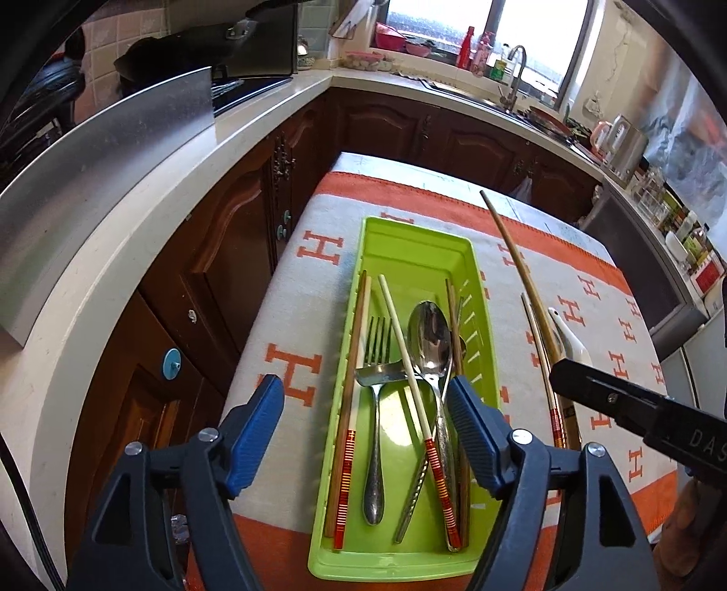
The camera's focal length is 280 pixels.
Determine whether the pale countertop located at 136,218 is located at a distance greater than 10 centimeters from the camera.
Yep.
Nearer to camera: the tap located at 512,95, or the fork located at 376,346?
The fork.
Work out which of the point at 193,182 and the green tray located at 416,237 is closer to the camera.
The point at 193,182.
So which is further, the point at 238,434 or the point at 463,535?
The point at 463,535.
